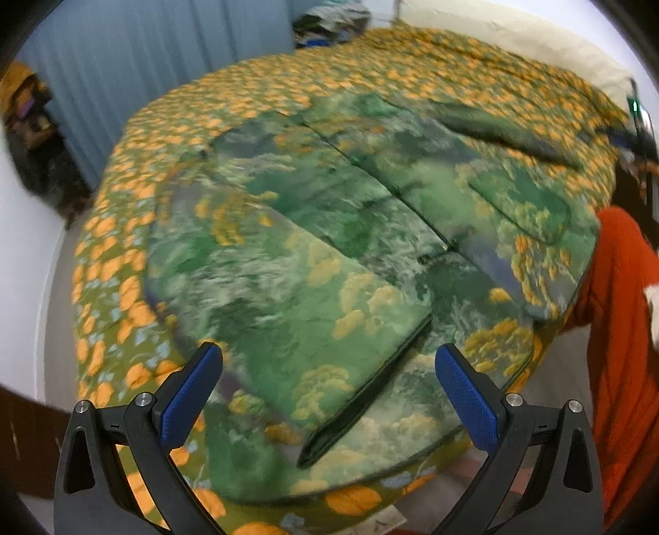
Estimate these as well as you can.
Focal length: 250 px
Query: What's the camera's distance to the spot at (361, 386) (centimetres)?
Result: 14.4 centimeters
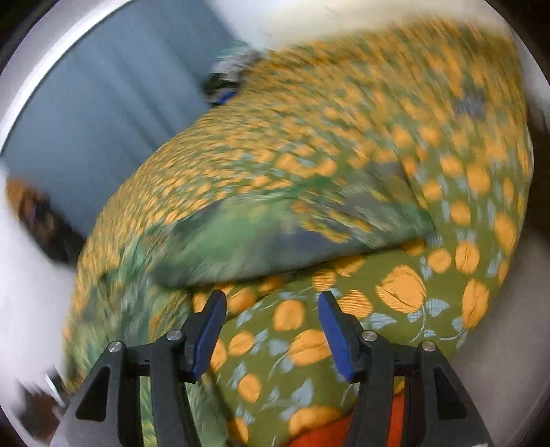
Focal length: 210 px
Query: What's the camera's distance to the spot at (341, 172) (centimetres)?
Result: 31.4 centimeters
